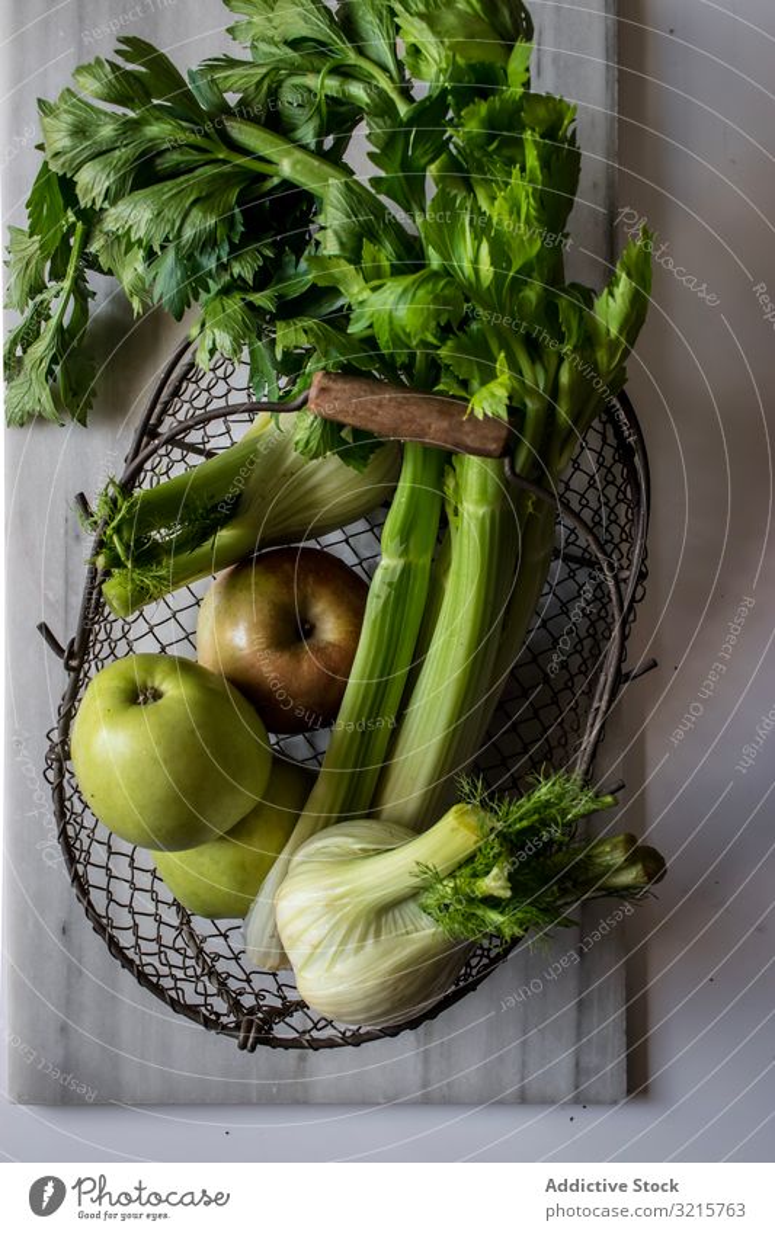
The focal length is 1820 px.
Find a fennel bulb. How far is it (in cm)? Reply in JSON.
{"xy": [441, 894], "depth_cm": 69.3}
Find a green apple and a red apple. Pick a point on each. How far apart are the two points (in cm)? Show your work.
Green apple: pixel (167, 752), depth ≈ 70.5 cm
Red apple: pixel (285, 634), depth ≈ 74.6 cm
Gap in the image plane ≈ 6.3 cm
Depth gap = 74.6 − 70.5 = 4.1 cm
Straight-line distance = √(gap in the image plane² + depth gap²) = √(6.3² + 4.1²) = 7.5 cm
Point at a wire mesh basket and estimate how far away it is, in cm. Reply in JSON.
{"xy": [512, 749], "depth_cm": 79.8}
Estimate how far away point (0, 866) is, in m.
0.810
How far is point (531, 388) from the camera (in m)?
0.706
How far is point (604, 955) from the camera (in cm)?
80.0
